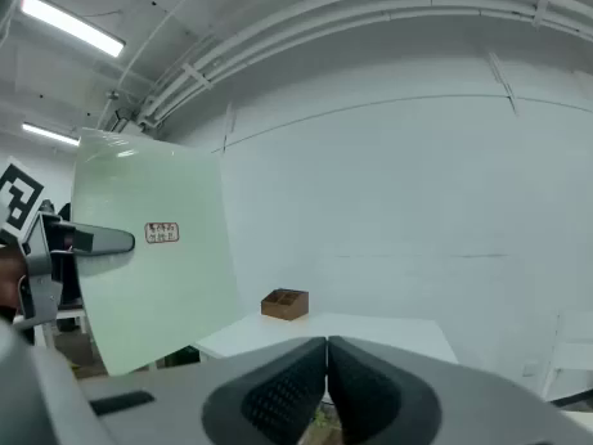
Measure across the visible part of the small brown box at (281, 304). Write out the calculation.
True span ≈ 23.9 cm
Edge pixels: (261, 304), (308, 304)
Apparent span = 308 − 261 = 47 px
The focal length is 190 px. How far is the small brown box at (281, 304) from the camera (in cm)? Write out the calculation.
Depth = focal length × true span ÷ apparent span = 190 × 23.9 ÷ 47 = 96.6 cm
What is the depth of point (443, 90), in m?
1.016
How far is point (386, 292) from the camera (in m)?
1.100
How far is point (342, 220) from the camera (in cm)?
123.8
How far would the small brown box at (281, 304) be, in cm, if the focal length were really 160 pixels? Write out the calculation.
Depth = focal length × true span ÷ apparent span = 160 × 23.9 ÷ 47 = 81.4 cm
